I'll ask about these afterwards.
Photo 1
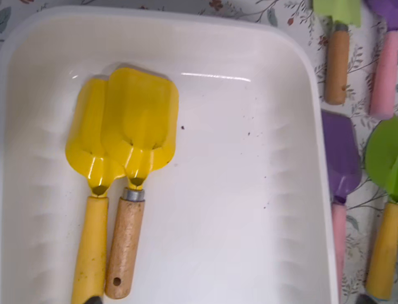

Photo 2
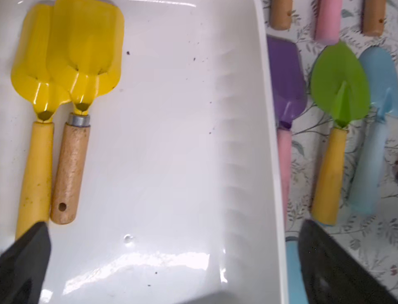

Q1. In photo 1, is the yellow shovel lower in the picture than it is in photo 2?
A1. yes

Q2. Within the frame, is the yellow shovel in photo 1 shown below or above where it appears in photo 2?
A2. below

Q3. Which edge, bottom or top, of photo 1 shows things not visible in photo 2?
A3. top

